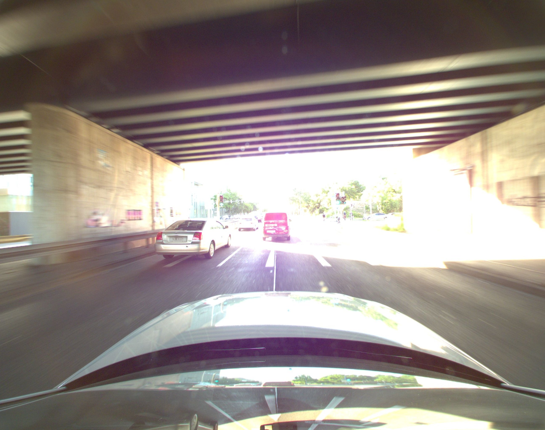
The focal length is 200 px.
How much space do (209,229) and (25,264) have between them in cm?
533

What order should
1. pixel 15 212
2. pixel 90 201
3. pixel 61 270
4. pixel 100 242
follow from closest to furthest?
1. pixel 61 270
2. pixel 100 242
3. pixel 90 201
4. pixel 15 212

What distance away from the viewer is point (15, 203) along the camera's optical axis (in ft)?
68.9

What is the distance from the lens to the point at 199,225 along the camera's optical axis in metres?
7.04

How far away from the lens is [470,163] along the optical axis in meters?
8.86

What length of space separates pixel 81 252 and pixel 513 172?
592 inches

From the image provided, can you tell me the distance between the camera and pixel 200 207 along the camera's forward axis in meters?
67.2

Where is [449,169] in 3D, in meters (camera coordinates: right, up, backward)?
(8.44, 2.14, -9.92)

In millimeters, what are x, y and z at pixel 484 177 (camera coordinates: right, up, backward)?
(8481, 1454, -8297)

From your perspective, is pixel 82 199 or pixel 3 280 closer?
pixel 3 280

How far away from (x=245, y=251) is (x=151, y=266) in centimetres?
357

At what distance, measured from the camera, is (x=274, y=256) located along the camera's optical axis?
25.2ft

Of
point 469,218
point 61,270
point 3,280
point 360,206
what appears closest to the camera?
point 3,280

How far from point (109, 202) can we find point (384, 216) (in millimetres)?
40019

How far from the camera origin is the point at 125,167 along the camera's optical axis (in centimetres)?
864

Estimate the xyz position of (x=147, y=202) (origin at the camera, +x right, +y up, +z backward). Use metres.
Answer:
(-6.36, 0.54, -10.07)

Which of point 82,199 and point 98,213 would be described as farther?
point 98,213

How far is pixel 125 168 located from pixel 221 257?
5673 mm

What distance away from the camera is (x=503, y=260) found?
5.59 metres

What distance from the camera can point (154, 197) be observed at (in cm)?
1064

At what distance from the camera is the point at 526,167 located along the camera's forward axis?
686 centimetres

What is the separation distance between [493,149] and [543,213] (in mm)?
2842

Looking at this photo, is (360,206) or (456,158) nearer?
(456,158)
